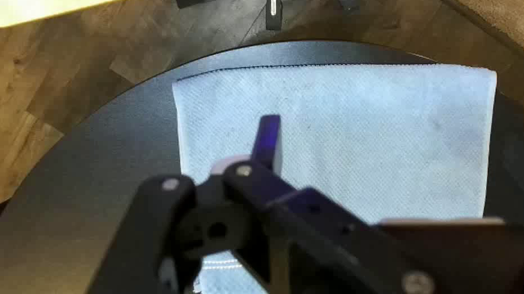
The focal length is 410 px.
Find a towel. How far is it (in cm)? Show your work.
Location: (386, 123)
Edge pixels: (179, 145), (487, 143)
Apparent span = sqrt((487 - 179)**2 + (145 - 143)**2) = 308 px
Physical span ~ 43.8 cm
Depth = focal length * physical span / apparent span = 410 * 43.8 / 308 = 58.3 cm
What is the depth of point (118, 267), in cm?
8.0
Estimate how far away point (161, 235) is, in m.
0.089
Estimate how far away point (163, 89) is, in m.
0.586
